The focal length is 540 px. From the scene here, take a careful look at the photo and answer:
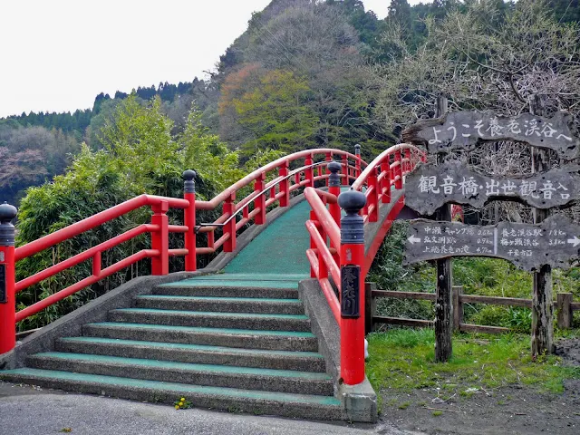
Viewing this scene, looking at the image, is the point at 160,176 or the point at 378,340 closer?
the point at 378,340

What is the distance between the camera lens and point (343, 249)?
4.25 meters

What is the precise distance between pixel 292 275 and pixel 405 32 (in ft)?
88.2

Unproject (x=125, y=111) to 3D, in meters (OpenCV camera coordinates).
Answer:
(-4.84, -3.11, 15.80)

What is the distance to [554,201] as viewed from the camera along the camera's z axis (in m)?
5.64

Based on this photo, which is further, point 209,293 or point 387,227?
point 387,227

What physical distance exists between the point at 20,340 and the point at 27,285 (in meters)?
0.80

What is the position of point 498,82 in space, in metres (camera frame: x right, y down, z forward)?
(4.79, -3.11, 12.30)

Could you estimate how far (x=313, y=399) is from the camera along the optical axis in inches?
168

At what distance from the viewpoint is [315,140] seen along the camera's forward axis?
27812 millimetres

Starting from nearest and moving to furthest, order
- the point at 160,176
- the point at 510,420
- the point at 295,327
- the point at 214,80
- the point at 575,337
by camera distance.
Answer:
the point at 510,420 → the point at 295,327 → the point at 575,337 → the point at 160,176 → the point at 214,80

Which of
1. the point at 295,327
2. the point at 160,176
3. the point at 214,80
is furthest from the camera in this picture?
the point at 214,80

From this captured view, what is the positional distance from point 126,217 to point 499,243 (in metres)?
5.01

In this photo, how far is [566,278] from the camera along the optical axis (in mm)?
10273

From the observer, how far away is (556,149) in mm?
5758

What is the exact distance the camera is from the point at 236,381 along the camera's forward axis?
15.1ft

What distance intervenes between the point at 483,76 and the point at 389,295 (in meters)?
8.73

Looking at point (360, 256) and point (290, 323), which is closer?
point (360, 256)

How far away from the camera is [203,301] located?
606 centimetres

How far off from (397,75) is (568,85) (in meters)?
8.98

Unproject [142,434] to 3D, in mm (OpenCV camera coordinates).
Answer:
(-1031, 1520, 3760)

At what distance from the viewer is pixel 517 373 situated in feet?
17.3

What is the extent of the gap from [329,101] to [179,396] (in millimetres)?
24567
